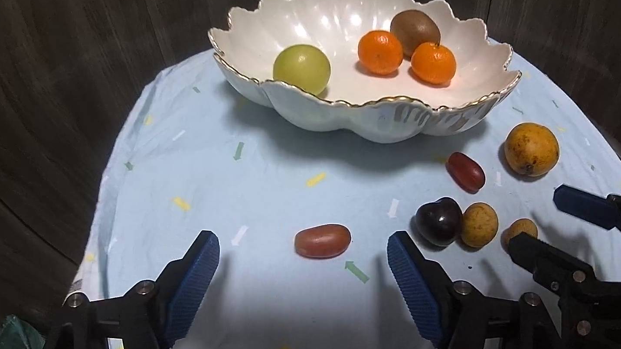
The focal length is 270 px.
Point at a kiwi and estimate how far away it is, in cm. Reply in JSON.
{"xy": [410, 26], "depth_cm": 24.5}
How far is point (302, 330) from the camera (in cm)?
11.4
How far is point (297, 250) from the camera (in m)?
0.139
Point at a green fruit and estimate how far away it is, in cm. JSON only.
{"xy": [299, 65], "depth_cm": 19.5}
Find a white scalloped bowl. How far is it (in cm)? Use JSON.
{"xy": [381, 108], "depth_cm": 12.7}
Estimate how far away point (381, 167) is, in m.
0.182
